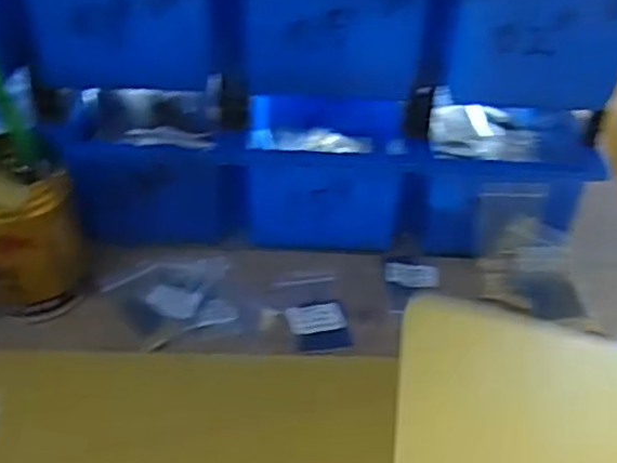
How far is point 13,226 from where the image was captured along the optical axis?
0.36m

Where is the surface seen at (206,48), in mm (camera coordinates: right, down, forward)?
(-57, -101, 381)

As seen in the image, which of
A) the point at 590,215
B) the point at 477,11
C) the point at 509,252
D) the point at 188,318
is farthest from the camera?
the point at 590,215

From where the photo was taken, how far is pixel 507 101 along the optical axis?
1.329 feet

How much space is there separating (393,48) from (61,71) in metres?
0.19

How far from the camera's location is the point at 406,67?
1.267 feet

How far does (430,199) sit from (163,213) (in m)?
0.17

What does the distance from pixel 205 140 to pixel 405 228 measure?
14.3 centimetres

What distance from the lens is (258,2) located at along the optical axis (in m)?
0.36

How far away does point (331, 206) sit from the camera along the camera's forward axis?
439 mm

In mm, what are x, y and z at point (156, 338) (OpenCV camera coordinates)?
(-86, 60, 390)

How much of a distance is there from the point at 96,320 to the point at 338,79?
0.20m

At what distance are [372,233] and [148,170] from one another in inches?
5.86

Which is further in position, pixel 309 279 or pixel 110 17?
pixel 309 279

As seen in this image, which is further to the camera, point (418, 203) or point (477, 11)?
point (418, 203)

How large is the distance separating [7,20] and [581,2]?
302mm

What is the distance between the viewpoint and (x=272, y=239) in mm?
454

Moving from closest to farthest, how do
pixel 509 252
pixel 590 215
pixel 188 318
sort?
pixel 188 318, pixel 509 252, pixel 590 215

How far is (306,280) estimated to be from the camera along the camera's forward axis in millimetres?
432

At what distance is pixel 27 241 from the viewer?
36.8cm

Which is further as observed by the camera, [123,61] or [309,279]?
[309,279]

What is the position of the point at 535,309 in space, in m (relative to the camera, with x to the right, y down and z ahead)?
(0.141, 0.049, 0.427)

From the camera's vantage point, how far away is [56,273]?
1.291ft
